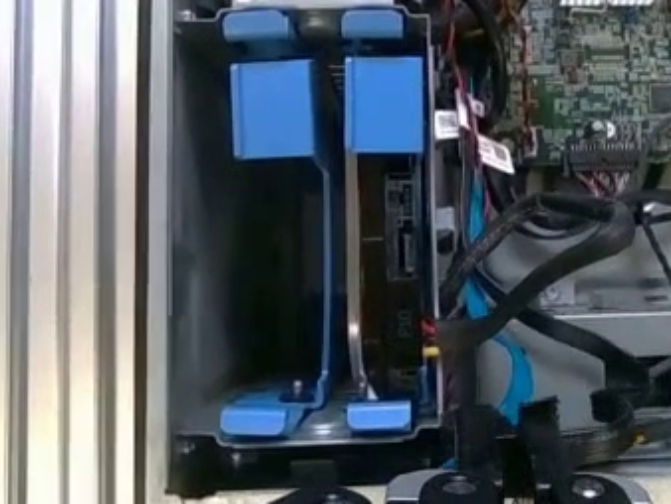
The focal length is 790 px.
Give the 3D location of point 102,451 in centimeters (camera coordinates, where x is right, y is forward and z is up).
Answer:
(-10.0, 36.5, -8.7)

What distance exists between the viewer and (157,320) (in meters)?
0.203

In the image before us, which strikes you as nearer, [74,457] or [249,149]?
[249,149]

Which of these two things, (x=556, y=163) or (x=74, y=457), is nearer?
(x=556, y=163)

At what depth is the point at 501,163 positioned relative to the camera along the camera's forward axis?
0.964ft

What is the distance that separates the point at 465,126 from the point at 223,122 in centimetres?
9.1

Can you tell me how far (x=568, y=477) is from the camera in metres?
0.112

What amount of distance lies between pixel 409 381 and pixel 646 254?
18.2 cm

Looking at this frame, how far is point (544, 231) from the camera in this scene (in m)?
0.342

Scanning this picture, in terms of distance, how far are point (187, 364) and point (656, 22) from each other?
0.252m

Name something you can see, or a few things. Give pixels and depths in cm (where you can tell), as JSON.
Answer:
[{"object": "light blue wire", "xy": [521, 378]}, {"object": "disk", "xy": [376, 258], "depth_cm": 21.4}]

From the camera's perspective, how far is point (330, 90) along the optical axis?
0.731ft

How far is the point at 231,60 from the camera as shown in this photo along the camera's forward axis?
0.223 meters

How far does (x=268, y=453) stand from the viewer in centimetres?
21.0

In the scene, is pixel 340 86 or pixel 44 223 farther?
pixel 44 223

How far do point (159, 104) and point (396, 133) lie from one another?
6.1 centimetres

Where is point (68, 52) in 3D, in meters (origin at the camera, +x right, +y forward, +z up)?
(-0.122, 0.374, 0.092)

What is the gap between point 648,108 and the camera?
0.334 meters
